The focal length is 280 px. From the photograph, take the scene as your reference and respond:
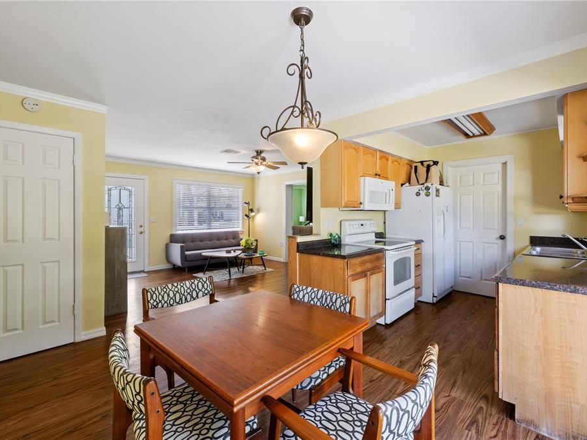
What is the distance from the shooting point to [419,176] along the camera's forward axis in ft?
13.3

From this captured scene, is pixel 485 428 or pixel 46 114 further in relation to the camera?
pixel 46 114

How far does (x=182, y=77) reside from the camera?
7.73 ft

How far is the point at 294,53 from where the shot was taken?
194 cm

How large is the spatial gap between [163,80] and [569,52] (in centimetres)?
296

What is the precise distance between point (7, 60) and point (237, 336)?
265cm

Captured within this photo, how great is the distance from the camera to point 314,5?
1488 millimetres

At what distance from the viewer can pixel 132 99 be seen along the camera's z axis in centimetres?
283

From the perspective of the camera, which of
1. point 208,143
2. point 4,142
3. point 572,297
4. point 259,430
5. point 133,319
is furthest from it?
point 208,143

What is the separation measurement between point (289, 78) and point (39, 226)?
2638 mm

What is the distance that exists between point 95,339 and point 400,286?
11.1 feet

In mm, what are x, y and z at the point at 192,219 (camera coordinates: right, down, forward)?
(-2490, -8, 6972)

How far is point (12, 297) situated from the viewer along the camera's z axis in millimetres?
2537

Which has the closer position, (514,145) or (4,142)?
(4,142)

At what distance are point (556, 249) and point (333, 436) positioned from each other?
360 centimetres

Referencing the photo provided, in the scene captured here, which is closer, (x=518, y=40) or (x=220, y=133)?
(x=518, y=40)

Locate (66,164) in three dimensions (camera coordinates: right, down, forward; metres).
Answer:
(-2.19, -0.53, 2.77)

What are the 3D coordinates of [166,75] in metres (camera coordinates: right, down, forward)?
(-1.04, -1.19, 2.33)

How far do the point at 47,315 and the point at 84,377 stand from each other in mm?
877

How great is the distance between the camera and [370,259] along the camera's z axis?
2.96 m

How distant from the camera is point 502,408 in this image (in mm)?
1781

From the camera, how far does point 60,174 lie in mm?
2735

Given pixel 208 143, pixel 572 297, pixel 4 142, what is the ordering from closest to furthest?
pixel 572 297 < pixel 4 142 < pixel 208 143
